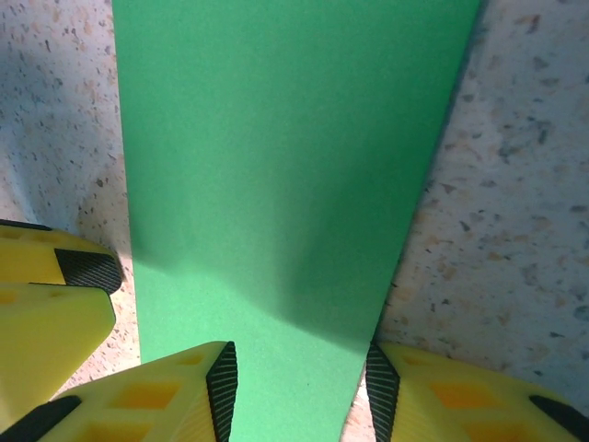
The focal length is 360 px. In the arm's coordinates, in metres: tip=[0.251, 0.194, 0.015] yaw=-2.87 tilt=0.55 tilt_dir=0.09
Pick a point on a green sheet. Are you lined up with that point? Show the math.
Green sheet: at (282, 122)
Spot straight below the gripper: (317, 339)
Offset right in the picture ≈ -0.010 m
Offset up in the picture ≈ 0.059 m
Picture right, in the arm's axes = (cos(yaw), sin(yaw)) = (cos(-2.87), sin(-2.87)) = (-0.963, -0.268)
Picture up, in the arm's axes = (-sin(yaw), cos(yaw)) = (0.268, -0.963)
Move = offset right × picture right + offset up × picture up = -0.010 × (-0.963, -0.268) + 0.059 × (0.268, -0.963) = (0.025, -0.054) m
Goal = tip + move = (0.251, 0.194) + (0.025, -0.054) = (0.276, 0.140) m
Distance to move = √(0.025² + (-0.054)²) = 0.060 m
Lined up (within 0.02 m)? 0.060 ≥ 0.02, so no
